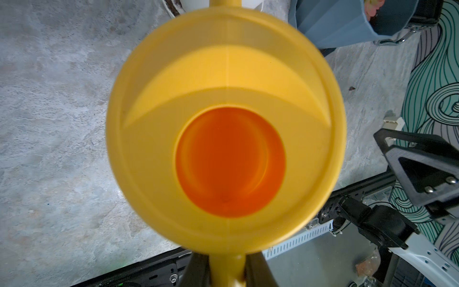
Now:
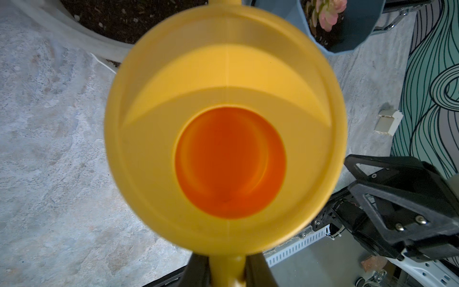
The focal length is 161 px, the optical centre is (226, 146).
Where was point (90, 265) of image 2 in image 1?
[112, 221]
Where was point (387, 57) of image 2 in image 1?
[395, 68]
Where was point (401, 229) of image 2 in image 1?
[431, 191]
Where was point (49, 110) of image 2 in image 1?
[110, 49]
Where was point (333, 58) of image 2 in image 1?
[354, 58]
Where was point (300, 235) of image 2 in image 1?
[307, 226]
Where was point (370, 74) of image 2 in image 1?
[380, 81]
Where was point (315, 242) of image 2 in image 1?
[319, 236]
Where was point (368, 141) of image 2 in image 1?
[373, 143]
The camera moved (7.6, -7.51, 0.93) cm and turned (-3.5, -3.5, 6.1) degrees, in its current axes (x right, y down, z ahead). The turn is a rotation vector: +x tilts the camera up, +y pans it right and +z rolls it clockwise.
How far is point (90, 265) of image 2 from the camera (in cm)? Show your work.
Same point in image 1: (112, 221)
Lens distortion: small, but non-square pixels can throw off triangulation
Estimated depth ≈ 28.2 cm
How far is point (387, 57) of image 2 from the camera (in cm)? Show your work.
Same point in image 1: (395, 68)
Lens distortion: small, but non-square pixels can throw off triangulation
Estimated depth ≈ 40.3 cm
